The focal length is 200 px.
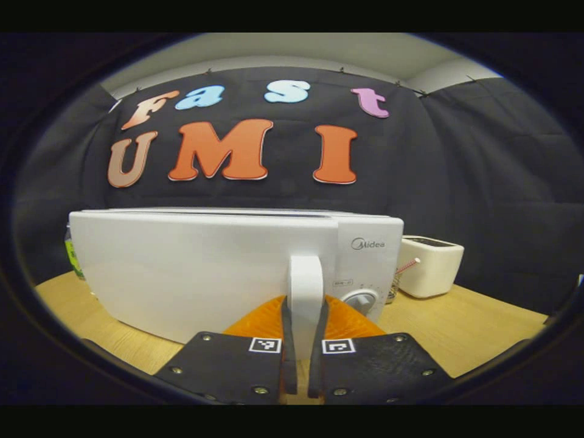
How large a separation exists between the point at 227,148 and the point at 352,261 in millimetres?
596

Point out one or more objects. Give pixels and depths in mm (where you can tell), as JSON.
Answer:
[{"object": "green bottle", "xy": [73, 255]}, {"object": "white microwave oven", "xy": [195, 267], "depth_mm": 130}]

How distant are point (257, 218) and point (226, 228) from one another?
2.3 cm

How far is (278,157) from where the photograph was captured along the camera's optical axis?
0.575 m

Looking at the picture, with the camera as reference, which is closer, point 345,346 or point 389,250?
point 345,346

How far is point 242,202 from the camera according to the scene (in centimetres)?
57.4

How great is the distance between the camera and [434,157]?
1.840 feet

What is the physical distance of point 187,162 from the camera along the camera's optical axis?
1.934 feet

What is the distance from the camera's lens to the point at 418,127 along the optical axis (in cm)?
56.8

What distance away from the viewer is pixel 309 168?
1.873ft

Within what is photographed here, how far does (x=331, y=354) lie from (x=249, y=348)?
0.116ft

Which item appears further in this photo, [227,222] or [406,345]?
[227,222]

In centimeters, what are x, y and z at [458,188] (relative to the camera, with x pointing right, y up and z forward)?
(65.1, 14.3, 54.8)

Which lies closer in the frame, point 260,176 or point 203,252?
point 203,252

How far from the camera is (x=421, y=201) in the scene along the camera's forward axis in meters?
0.556

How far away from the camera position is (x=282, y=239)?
129 millimetres

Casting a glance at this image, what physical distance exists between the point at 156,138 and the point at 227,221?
79.8 centimetres

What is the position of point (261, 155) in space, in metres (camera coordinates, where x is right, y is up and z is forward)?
(-0.096, 0.227, 0.577)
